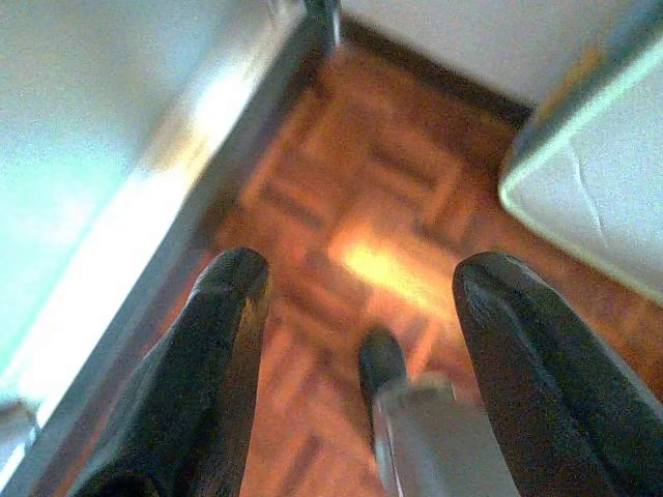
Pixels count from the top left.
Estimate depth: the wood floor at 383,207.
69 centimeters.
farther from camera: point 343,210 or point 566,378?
Point 343,210.
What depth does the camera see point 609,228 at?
53 centimeters.
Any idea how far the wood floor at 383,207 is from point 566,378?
64 centimeters.
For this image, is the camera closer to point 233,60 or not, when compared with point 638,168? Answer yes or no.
No.
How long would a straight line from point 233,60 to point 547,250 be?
57 centimeters.
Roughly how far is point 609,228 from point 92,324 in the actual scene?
68 centimeters.
